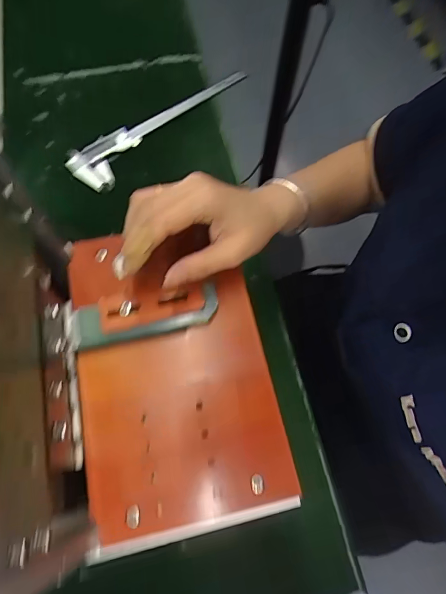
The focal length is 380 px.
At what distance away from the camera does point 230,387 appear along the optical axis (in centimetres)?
29.0

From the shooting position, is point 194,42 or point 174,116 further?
point 194,42

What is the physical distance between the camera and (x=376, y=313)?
0.949 feet

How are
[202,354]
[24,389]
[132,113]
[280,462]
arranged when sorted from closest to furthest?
[24,389] < [280,462] < [202,354] < [132,113]

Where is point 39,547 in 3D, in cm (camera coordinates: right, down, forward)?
(-8.5, 11.6, 17.8)

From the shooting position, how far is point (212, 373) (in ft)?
0.964

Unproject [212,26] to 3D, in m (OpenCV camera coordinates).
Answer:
(-0.021, -0.526, 0.741)

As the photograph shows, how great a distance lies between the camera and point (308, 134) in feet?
2.580

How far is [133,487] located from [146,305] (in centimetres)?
12.7

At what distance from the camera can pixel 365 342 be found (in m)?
0.292

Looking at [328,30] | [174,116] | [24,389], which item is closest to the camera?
[24,389]

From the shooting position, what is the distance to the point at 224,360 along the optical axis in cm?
29.7

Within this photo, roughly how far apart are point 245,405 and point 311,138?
26.74 inches

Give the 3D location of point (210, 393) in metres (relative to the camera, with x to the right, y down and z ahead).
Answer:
(-0.009, 0.073, 0.288)

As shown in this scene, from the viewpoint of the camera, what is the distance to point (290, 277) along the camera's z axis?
2.071 ft

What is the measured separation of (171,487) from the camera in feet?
0.848

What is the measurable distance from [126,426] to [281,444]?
112mm

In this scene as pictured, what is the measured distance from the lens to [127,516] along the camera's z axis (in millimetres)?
249

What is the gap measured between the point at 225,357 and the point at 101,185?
0.995 ft

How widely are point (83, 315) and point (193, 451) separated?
0.426 feet

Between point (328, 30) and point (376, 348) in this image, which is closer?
point (376, 348)

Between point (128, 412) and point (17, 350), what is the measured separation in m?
0.099

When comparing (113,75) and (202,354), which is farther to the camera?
(113,75)
